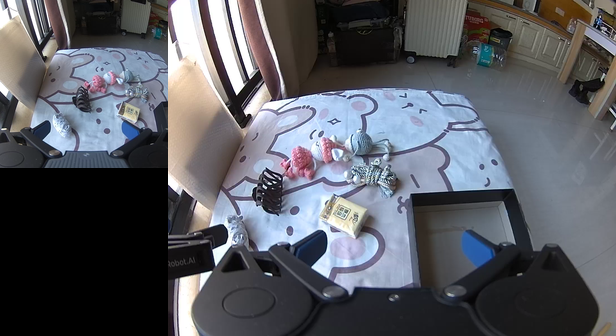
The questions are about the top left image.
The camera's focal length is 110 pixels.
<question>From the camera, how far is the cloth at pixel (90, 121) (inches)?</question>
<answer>The depth is 13.9 inches.</answer>
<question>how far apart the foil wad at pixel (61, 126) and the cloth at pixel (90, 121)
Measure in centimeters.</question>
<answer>Roughly 10.0 centimeters in a straight line.</answer>
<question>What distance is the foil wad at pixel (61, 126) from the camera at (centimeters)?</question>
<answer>31.0 centimeters.</answer>
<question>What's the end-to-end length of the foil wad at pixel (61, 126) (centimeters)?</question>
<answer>Roughly 8.4 centimeters.</answer>
